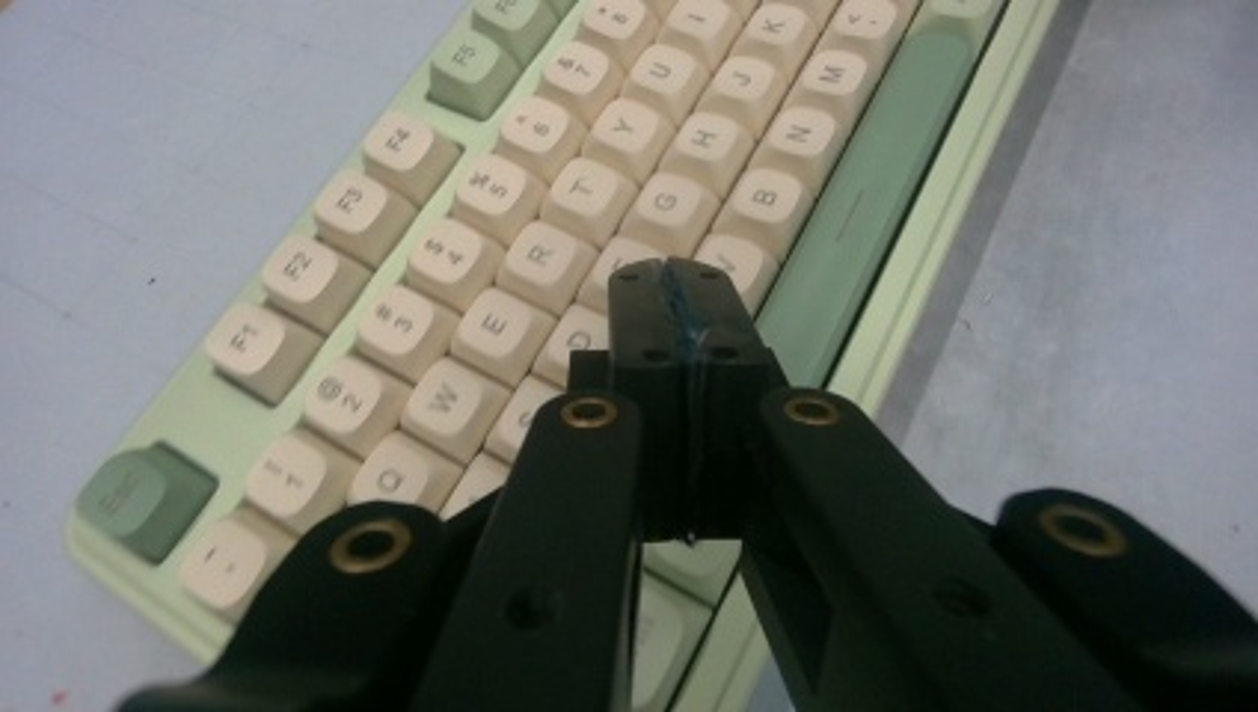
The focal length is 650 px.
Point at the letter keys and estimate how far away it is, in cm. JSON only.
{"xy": [594, 191], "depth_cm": 14.6}
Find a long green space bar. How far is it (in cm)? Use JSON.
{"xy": [858, 209], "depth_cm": 13.6}
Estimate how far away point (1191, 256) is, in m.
0.149
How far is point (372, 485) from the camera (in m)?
0.126
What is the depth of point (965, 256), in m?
0.158
